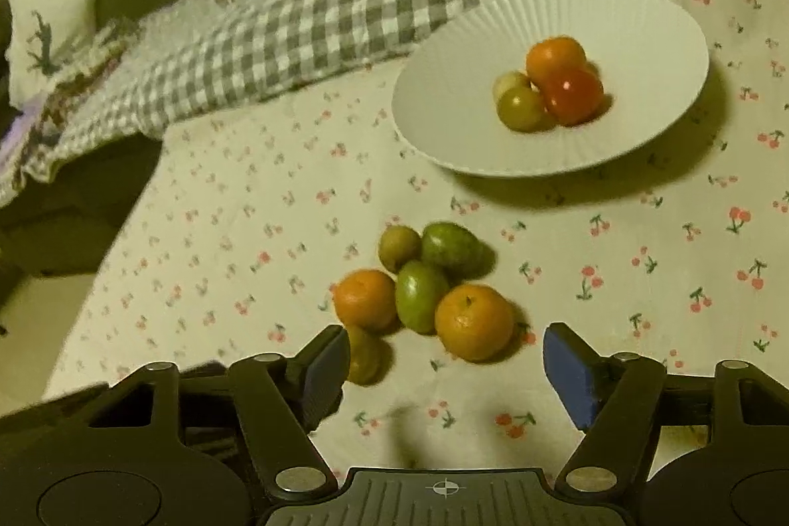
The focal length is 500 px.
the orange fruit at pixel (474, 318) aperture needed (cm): 4
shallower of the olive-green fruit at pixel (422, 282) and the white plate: olive-green fruit
